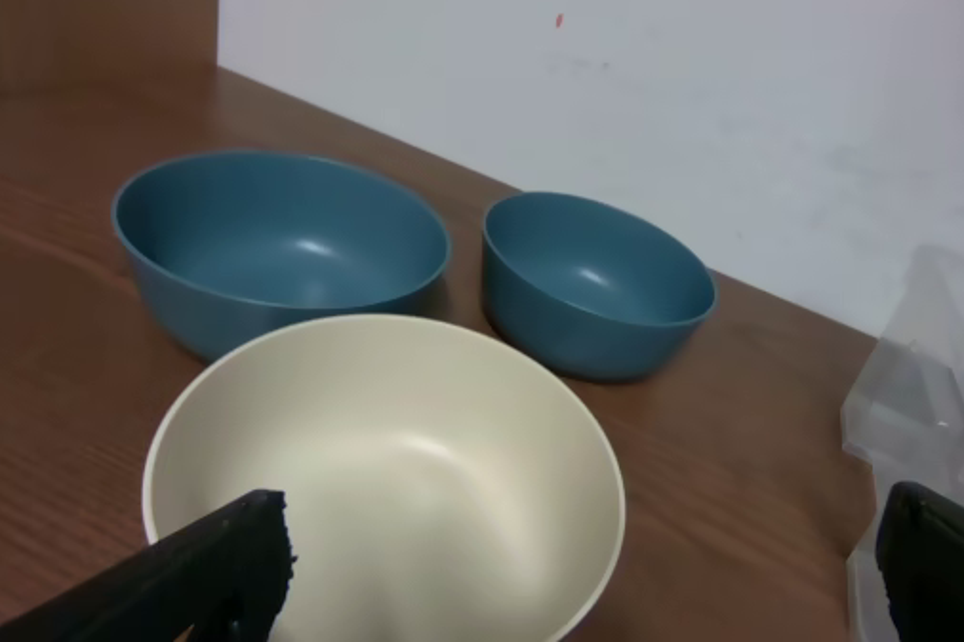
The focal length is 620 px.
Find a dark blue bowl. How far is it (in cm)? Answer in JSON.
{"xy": [277, 240], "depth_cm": 41.0}
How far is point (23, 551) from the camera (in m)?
0.224
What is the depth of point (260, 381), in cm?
25.6
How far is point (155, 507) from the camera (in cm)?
18.5
